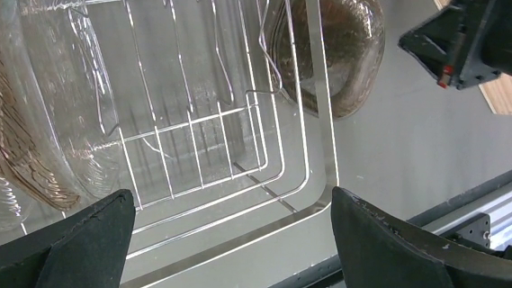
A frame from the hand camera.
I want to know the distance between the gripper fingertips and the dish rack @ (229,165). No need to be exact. About 215 mm from the dish rack.
